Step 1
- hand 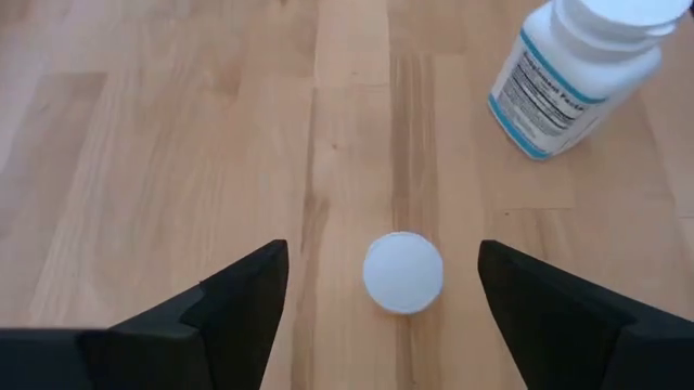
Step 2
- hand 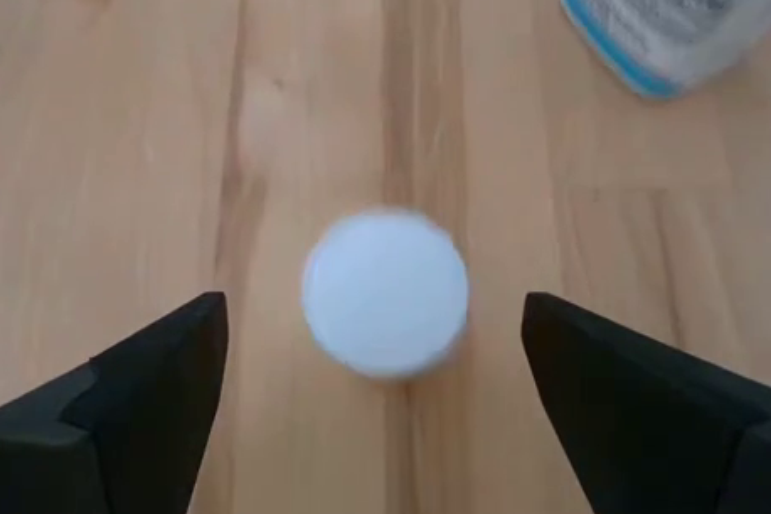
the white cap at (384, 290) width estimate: 25 mm
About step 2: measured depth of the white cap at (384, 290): 84 mm
